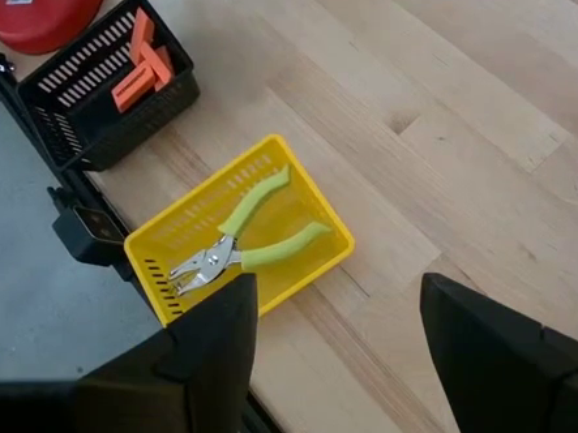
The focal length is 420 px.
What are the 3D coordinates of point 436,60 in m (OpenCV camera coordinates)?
(0.131, -0.138, 0.371)

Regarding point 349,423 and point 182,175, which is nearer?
point 349,423

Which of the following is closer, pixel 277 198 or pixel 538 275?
pixel 538 275

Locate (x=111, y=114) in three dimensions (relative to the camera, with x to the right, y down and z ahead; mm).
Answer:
(-181, -105, 441)

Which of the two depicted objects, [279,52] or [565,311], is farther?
[279,52]

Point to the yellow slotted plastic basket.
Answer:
[320,254]

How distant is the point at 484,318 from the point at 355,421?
282 millimetres

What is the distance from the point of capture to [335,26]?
1.327 feet

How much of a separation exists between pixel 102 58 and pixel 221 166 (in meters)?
0.167

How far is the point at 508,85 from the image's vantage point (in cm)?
35.1

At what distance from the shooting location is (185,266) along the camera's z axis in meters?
0.339

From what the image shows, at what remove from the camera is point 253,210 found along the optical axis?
33.9 centimetres

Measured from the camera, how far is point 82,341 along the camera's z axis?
1.171 m

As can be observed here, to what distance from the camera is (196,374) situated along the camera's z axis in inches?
2.44

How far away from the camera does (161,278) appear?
13.72 inches

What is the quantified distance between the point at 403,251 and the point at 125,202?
0.873 ft

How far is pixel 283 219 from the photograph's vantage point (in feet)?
1.208

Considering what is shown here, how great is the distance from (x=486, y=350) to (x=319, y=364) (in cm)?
28.0
